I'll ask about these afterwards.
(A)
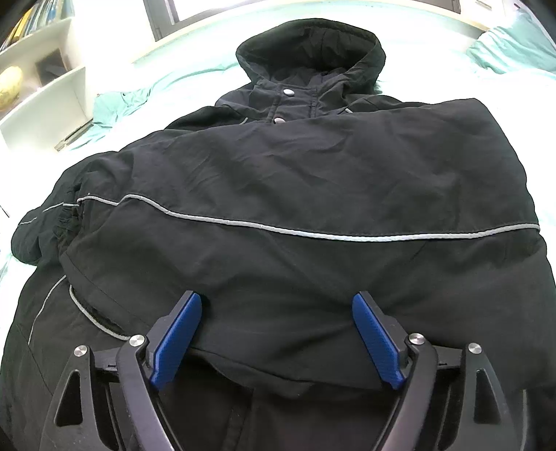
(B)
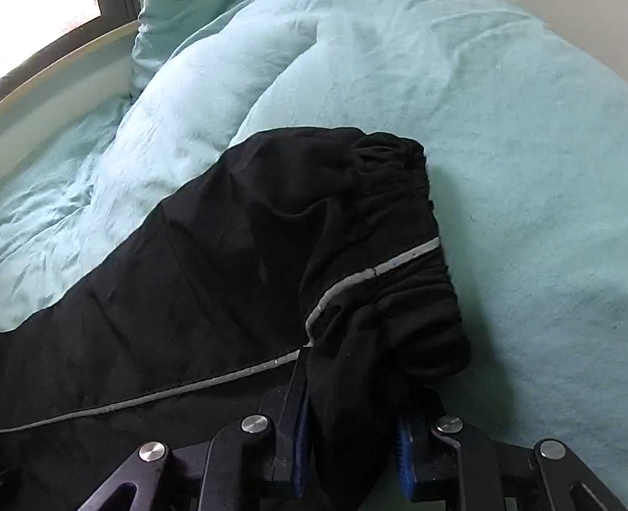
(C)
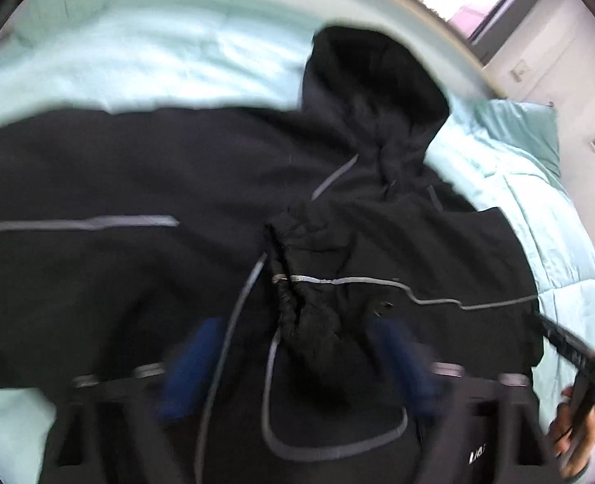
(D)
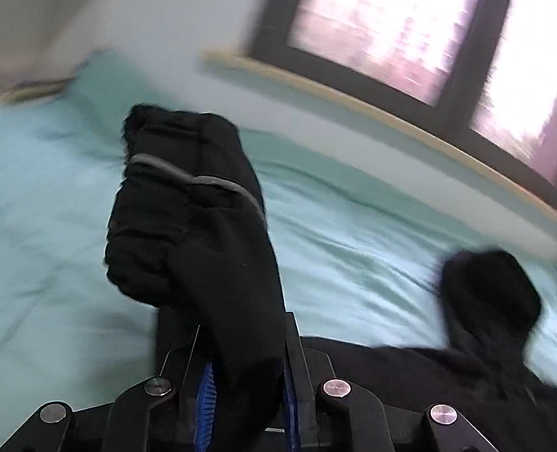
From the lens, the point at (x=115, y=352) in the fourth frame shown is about 0.291 m away.
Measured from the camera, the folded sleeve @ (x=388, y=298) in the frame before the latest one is 0.156 m away.
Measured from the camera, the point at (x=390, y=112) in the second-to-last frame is 0.307 m away.
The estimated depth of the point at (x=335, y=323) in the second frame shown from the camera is 0.088 m.
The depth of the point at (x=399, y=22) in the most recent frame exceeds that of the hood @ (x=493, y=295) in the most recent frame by 0.238 m.
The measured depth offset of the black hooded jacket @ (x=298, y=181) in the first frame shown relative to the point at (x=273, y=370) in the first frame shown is 0.048 m.
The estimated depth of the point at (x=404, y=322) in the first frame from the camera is 0.092 m.
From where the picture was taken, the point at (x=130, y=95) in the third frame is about 0.185 m away.
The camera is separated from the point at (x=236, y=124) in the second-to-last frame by 0.181 m.
